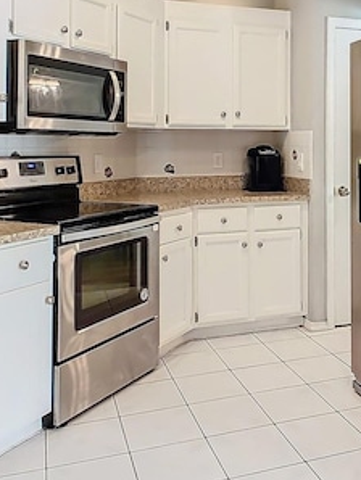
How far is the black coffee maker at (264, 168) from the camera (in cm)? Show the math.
Edge pixels: (264, 144), (264, 191)
Actual size: about 34.4 cm
Size in pixels = 191 - 144 = 47 px
Focal length: about 560 px
Depth = focal length * actual size / size in pixels = 560 * 34.4 / 47 = 409.9 cm
